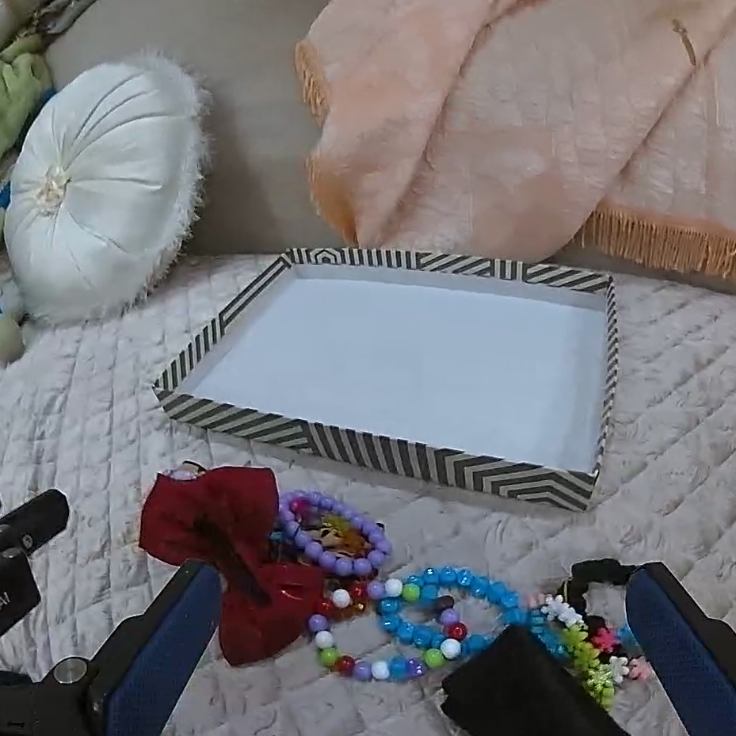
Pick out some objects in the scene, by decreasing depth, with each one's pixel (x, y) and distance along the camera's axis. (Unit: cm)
1. round white pillow: [105, 179], 44.1 cm
2. multicolored bead bracelet: [332, 535], 26.8 cm
3. blue bead bracelet: [429, 588], 23.8 cm
4. dark red bow: [223, 518], 22.4 cm
5. flower hair tie: [603, 657], 20.1 cm

